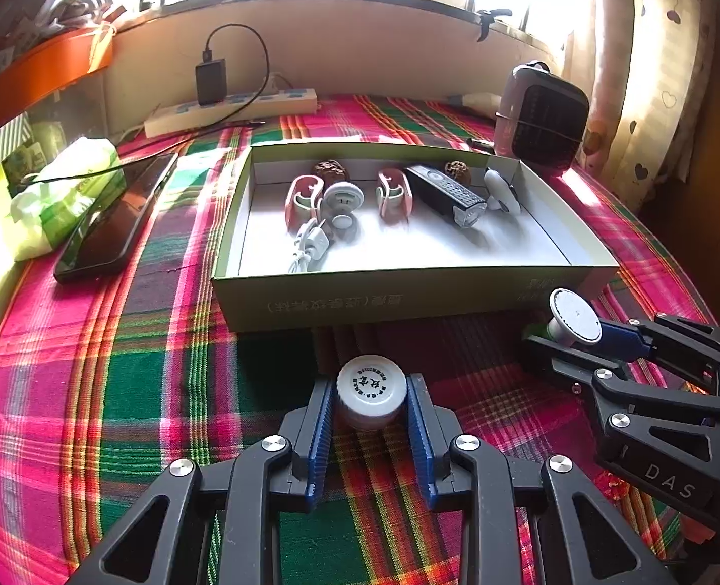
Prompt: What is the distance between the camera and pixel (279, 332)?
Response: approx. 14.5 centimeters

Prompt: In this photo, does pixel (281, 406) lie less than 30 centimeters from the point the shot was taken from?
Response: yes

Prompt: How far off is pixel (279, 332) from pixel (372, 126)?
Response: approx. 32.0 centimeters

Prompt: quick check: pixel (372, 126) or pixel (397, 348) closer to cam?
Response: pixel (397, 348)

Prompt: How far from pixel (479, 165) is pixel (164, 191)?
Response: approx. 28.2 centimeters

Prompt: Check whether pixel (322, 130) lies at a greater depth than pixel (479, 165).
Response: yes

